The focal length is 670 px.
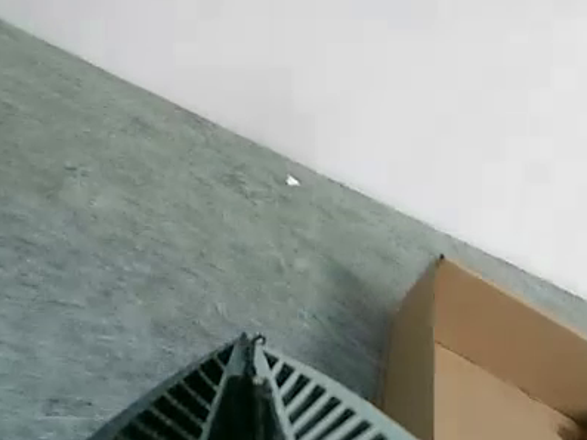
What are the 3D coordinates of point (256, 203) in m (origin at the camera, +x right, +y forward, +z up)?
(-0.023, 0.411, 0.010)

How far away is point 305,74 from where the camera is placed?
45.2 centimetres

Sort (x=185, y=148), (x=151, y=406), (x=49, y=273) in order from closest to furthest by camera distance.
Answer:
(x=151, y=406) → (x=49, y=273) → (x=185, y=148)

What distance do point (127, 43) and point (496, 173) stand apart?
27.1 centimetres

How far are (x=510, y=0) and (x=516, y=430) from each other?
0.26 m

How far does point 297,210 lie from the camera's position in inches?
16.87

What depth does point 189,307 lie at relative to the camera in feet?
1.02

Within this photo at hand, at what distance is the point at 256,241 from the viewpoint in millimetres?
378

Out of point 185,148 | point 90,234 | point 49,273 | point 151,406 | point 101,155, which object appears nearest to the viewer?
point 151,406

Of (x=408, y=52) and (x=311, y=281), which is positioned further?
(x=408, y=52)

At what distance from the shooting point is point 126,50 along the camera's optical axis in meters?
0.45

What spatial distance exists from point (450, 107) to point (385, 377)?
0.21 meters

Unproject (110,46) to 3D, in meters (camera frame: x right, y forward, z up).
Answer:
(-0.120, 0.446, 0.114)

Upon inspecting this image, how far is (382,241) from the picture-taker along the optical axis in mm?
448

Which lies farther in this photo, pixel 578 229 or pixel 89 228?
pixel 578 229

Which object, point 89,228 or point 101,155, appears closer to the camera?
point 89,228

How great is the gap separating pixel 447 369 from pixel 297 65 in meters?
0.22

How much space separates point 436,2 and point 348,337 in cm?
21.9

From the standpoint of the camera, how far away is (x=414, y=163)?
0.48 m

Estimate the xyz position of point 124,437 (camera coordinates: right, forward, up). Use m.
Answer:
(-0.025, 0.099, -0.033)

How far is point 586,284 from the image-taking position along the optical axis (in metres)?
0.53

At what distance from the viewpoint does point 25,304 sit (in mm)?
266

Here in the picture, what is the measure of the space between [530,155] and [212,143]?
0.22 metres
